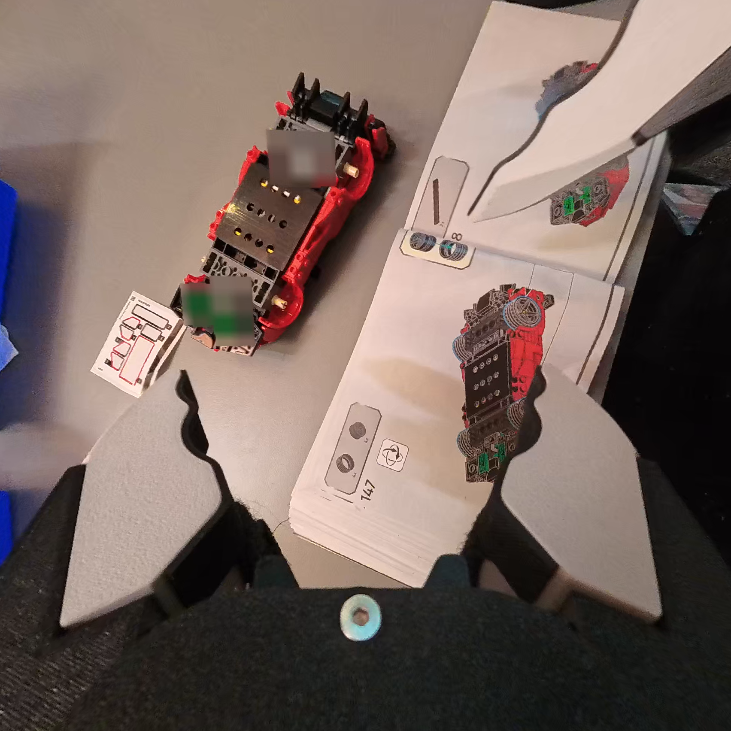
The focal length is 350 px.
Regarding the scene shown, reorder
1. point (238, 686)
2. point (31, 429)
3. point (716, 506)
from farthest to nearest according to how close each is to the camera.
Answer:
1. point (31, 429)
2. point (716, 506)
3. point (238, 686)

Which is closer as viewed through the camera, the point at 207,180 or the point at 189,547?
the point at 189,547

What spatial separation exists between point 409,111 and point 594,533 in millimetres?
270

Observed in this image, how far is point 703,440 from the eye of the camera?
0.647ft

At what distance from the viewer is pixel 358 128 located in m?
0.20

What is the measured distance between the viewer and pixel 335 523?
0.686 ft

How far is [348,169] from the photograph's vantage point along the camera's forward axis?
0.21m

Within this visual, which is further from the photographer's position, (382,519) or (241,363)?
(241,363)

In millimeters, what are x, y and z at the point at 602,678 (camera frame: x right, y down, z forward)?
(30, 40, 43)

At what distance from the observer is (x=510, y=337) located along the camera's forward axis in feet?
0.63

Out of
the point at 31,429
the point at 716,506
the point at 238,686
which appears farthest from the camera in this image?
the point at 31,429

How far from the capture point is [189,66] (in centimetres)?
27.2

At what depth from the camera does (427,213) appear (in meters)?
0.22

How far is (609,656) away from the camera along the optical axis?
0.05 meters

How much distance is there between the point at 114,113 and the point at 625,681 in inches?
15.92

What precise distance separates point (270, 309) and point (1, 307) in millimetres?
228

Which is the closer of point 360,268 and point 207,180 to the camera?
point 360,268

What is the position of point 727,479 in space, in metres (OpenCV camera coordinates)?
(0.198, 0.063, 0.189)

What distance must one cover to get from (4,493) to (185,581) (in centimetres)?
27.7

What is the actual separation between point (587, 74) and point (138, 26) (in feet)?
1.10

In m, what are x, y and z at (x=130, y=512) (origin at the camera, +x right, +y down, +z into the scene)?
(-0.047, 0.030, 0.068)

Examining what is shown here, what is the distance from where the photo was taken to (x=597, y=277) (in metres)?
0.20

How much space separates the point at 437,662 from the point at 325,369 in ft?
0.62
